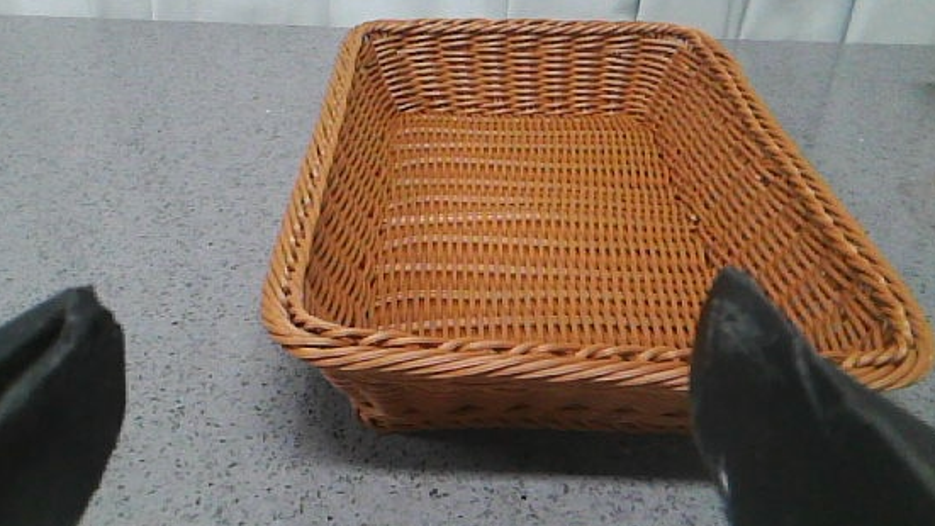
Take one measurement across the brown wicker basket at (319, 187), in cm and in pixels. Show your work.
Real size ≈ 24.1 cm
Edge pixels: (284, 223), (861, 227)
Size in the image = √((861 − 284)² + (227 − 223)²) = 577 px
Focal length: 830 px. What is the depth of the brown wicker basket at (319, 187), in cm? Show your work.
Depth = focal length × real size ÷ size in the image = 830 × 24.1 ÷ 577 = 34.7 cm
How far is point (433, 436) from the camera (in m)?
0.331
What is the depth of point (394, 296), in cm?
39.3
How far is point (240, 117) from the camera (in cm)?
57.7
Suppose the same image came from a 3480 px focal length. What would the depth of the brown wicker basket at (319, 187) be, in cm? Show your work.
Depth = focal length × real size ÷ size in the image = 3480 × 24.1 ÷ 577 = 145.4 cm
